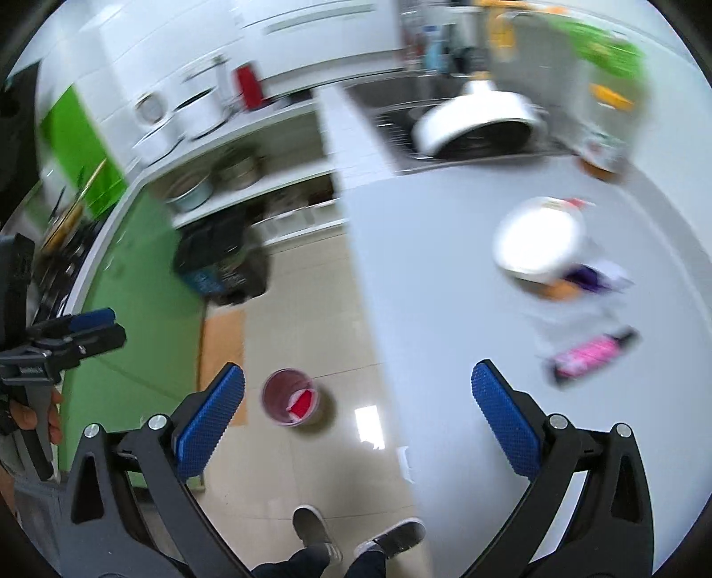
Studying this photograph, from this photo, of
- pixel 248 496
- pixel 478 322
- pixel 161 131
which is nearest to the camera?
pixel 478 322

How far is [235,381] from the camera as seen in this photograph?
10.0cm

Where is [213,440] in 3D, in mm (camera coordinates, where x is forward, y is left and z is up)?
(77, 50, -54)

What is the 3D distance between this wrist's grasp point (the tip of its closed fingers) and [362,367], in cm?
100.0

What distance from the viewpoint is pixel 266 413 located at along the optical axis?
0.85m

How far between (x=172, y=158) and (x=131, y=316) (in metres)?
0.71

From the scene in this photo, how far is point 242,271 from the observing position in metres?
1.23

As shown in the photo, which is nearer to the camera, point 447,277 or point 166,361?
point 447,277

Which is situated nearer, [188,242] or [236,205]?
[188,242]

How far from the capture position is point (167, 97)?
89.5 centimetres

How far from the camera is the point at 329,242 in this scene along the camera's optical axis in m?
1.52

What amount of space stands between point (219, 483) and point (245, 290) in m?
0.97

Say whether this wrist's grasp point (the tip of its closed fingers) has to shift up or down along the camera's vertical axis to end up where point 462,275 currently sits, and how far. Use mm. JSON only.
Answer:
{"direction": "up", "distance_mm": 49}

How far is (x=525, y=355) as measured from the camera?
8.43 inches

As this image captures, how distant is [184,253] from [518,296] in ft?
4.49

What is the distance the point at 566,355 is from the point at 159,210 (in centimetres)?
154.3

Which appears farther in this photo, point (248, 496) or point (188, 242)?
point (188, 242)

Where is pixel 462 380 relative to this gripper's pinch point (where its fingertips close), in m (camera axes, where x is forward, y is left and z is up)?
(0.087, -0.091, -0.044)

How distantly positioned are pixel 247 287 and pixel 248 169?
603 millimetres

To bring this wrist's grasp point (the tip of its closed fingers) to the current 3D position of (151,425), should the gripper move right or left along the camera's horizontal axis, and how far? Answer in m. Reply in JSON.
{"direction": "left", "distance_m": 0.066}

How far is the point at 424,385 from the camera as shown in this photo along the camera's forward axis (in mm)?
221

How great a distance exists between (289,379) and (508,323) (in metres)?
0.91

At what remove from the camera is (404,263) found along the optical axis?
29.7 cm

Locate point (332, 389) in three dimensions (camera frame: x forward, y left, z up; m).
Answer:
(1.053, 0.096, -0.410)

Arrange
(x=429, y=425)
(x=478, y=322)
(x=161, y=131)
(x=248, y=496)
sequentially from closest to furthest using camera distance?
(x=429, y=425) → (x=478, y=322) → (x=248, y=496) → (x=161, y=131)

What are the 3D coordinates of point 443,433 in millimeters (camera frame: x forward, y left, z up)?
(194, -72, -120)

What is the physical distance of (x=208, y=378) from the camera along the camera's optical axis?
45.85 inches
